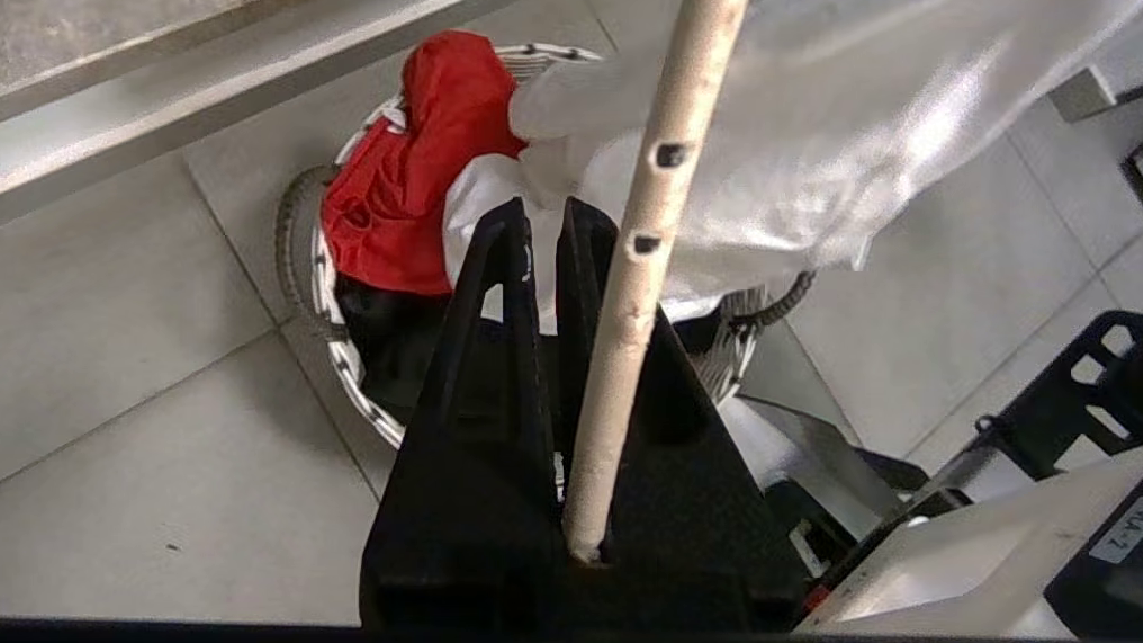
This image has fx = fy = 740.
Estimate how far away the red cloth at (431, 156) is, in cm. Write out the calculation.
Actual span ~ 20.2 cm
Edges: (367, 283), (490, 43)
Apparent span = sqrt((490 - 367)**2 + (283 - 43)**2) = 270 px
Depth = focal length * actual span / apparent span = 740 * 20.2 / 270 = 55.4 cm
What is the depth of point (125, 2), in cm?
58.8
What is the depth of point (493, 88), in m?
0.544
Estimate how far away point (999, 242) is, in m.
1.189
